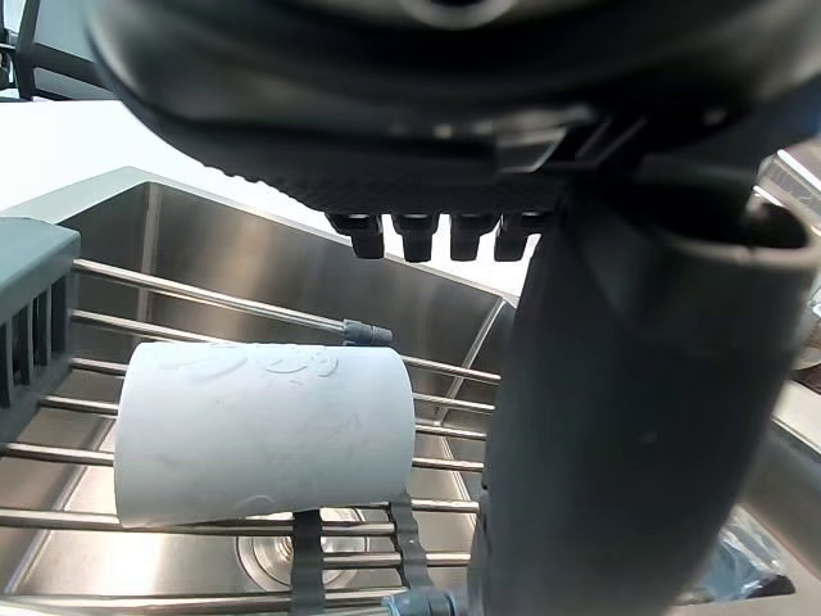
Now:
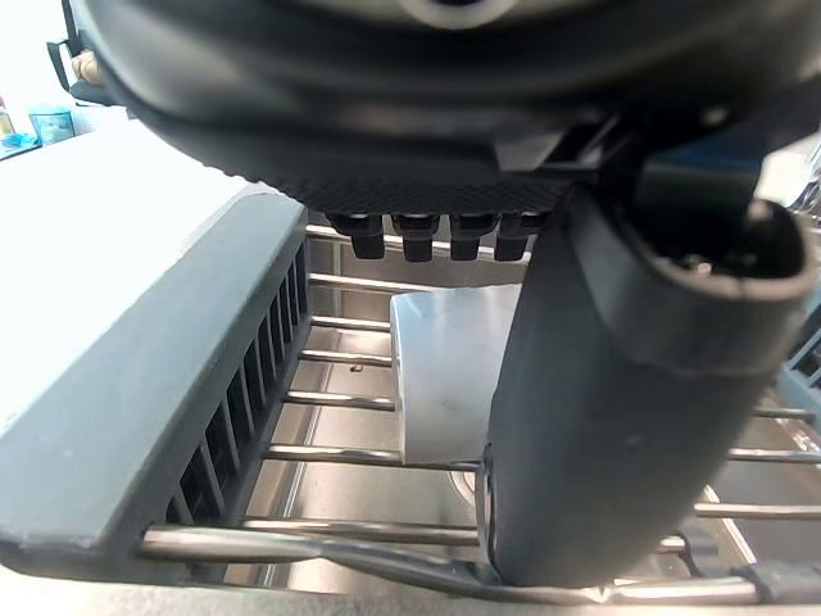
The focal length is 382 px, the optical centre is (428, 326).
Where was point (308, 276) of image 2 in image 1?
[71, 313]
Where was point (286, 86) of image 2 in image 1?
on the gripper
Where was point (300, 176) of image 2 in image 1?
on the gripper
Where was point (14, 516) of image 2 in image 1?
out of view
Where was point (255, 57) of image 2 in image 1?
on the gripper
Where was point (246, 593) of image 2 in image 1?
out of view
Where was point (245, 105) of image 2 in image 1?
on the gripper
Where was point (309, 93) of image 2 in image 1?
on the gripper
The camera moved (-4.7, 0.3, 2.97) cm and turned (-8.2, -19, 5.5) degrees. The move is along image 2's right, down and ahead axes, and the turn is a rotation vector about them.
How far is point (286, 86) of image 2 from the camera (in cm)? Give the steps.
Same point in image 1: it moves with the camera, so can't triangulate
Estimated depth ≈ 4.3 cm
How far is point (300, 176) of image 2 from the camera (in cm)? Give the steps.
Same point in image 1: it moves with the camera, so can't triangulate
Estimated depth ≈ 5.6 cm
